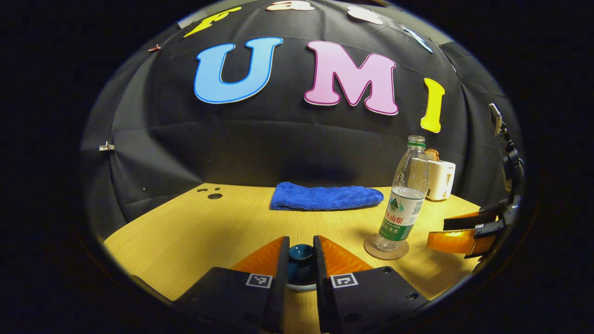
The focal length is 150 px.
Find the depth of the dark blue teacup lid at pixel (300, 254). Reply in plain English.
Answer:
Roughly 4.4 inches.
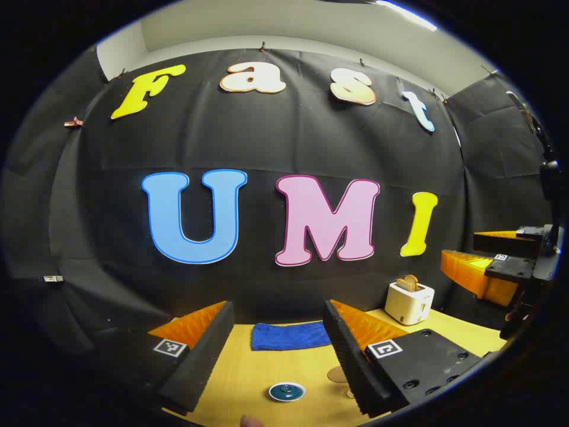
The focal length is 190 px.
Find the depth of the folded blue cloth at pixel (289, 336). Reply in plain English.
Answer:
Roughly 20.9 inches.
